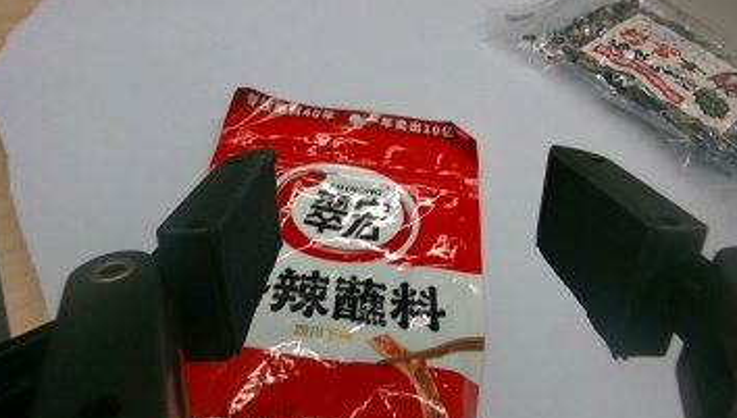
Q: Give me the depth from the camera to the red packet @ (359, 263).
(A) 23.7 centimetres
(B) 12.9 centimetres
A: A
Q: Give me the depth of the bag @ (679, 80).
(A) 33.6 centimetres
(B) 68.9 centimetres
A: A
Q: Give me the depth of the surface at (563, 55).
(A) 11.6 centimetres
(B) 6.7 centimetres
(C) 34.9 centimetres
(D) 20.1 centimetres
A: C
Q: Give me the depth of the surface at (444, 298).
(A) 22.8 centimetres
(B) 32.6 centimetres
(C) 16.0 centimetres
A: A
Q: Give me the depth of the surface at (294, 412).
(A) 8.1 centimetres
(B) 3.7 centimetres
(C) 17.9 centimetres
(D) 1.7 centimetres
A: C
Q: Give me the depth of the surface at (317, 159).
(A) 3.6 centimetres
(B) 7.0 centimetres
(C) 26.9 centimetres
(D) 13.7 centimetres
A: C
